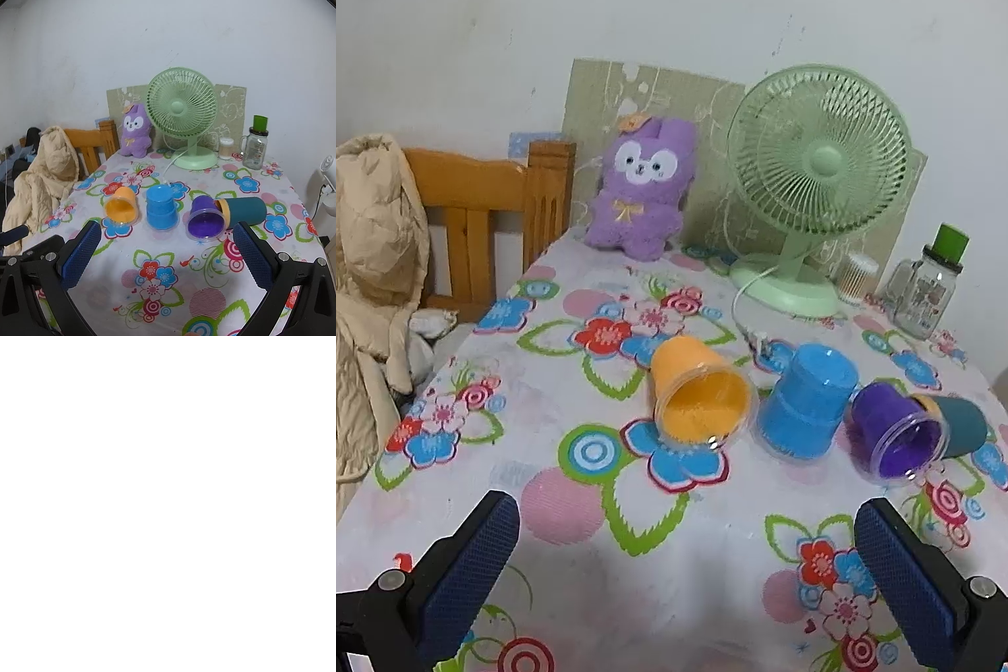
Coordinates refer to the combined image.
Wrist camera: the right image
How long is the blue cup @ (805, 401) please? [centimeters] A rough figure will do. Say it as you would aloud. nine centimetres
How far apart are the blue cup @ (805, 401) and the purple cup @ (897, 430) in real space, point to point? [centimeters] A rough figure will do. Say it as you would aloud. eight centimetres
